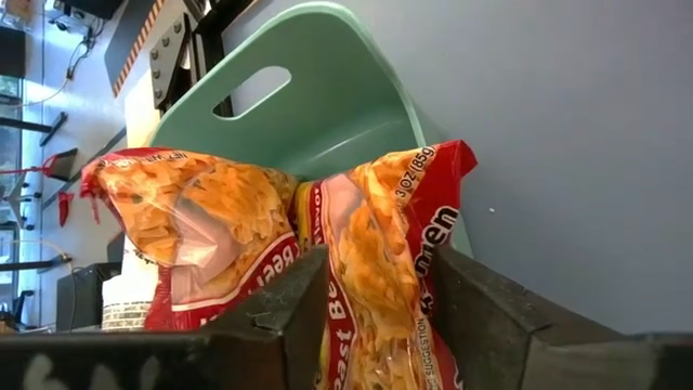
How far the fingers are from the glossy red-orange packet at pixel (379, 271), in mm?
6 millimetres
